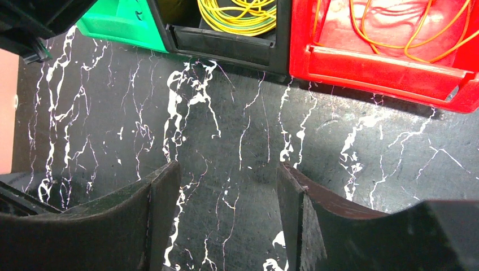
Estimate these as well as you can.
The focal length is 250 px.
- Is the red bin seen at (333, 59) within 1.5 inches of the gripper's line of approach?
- No.
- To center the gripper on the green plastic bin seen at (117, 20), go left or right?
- Left.
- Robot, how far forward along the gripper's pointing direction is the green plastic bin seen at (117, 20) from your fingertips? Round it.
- 6 inches.
